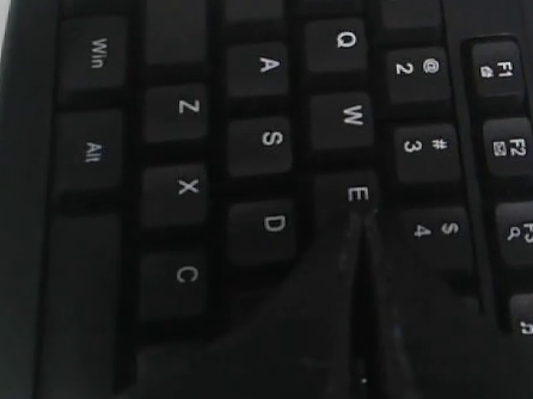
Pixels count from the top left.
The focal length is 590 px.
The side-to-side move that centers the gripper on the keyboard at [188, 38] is 4.1 cm to the left.
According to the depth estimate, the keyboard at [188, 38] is 14.2 cm from the camera.
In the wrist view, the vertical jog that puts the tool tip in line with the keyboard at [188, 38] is 4.2 cm up.
